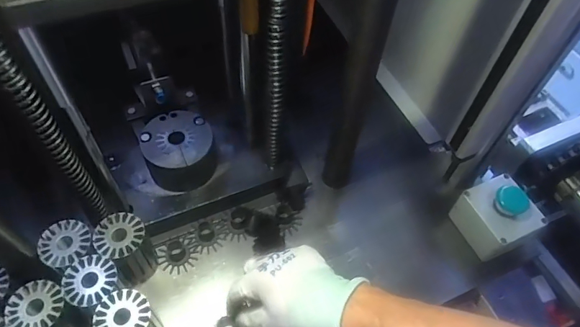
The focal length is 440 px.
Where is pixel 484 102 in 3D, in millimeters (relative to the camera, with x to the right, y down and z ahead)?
(210, -65, 475)

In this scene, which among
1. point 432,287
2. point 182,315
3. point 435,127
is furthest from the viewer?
point 435,127

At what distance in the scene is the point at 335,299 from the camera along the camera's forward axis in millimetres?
398

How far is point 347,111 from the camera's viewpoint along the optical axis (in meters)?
0.50

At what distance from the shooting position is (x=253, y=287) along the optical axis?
0.42m

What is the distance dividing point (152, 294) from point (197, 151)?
176mm

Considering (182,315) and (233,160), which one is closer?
(182,315)

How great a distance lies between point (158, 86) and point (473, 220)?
1.402 feet

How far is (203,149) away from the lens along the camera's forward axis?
0.53 m

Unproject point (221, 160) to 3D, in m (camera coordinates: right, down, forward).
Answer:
(-0.091, -0.004, 0.592)

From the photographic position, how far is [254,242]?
56.2cm

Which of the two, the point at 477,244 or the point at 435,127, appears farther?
the point at 435,127

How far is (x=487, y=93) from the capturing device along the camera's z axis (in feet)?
1.53

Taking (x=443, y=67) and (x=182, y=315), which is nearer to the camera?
(x=182, y=315)

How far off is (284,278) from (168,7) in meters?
0.40

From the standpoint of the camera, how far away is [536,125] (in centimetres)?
71.1

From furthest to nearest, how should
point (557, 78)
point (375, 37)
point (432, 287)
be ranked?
point (557, 78)
point (432, 287)
point (375, 37)

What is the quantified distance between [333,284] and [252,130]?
0.24 m

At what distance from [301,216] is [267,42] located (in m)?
0.25

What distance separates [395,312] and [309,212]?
240 mm

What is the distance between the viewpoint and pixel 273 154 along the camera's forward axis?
0.57 meters

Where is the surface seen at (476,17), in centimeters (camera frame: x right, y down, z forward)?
(22.0, -17.3, 52.3)

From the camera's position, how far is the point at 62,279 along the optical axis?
0.45m
